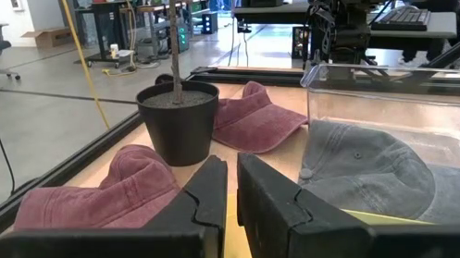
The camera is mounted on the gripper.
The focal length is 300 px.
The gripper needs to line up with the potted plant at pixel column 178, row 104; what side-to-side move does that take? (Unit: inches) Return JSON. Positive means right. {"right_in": -1.7}
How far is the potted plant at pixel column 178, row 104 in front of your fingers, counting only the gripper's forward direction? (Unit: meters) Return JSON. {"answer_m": 0.311}
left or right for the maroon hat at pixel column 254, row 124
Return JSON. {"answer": "right"}
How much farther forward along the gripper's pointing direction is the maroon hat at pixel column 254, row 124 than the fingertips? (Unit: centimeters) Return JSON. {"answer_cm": 33.5}
